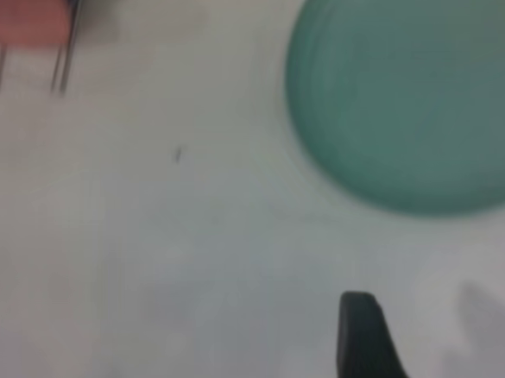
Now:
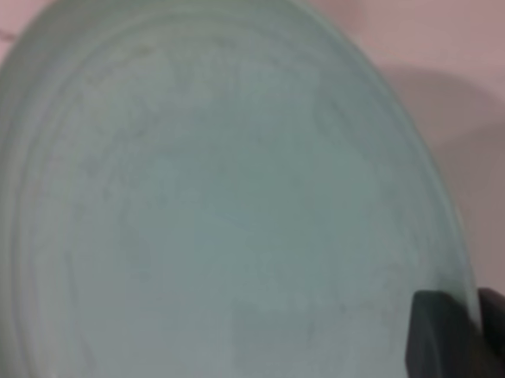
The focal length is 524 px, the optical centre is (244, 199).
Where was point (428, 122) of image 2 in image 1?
[244, 84]
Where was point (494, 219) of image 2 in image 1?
[287, 124]
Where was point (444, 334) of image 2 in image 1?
on the gripper
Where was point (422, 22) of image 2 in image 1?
[230, 33]
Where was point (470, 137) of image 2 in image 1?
[267, 87]
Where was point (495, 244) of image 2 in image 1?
[291, 136]
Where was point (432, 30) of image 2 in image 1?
[236, 36]
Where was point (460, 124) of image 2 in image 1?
[261, 81]
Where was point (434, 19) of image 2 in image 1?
[236, 30]
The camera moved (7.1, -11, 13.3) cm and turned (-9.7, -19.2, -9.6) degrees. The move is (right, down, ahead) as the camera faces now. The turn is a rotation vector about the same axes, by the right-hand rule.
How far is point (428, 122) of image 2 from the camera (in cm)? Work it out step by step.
Same point in image 1: (244, 84)
Lens distortion: small
With the camera's turn undone = (244, 84) rotated by (9.7, 19.2, 9.6) degrees = (462, -8)
Parallax in y = -8 - 122 = -130 px
Pixels from centre = -8 - 199 = -207 px
Depth = (focal length * move down - pixels from centre * move ahead) / parallax = (524 * (-11) - (-207) * 13.3) / (-130) = (-5764 - (-2753.1)) / (-130) = -3010.9 / (-130) = 23.2 cm
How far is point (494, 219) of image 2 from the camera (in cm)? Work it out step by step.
Same point in image 1: (287, 124)
Lens distortion: small
With the camera's turn undone = (287, 124) rotated by (9.7, 19.2, 9.6) degrees = (504, 44)
Parallax in y = 44 - 219 = -175 px
Pixels from centre = 44 - 199 = -155 px
Depth = (focal length * move down - pixels from centre * move ahead) / parallax = (524 * (-11) - (-155) * 13.3) / (-175) = (-5764 - (-2061.5)) / (-175) = -3702.5 / (-175) = 21.2 cm
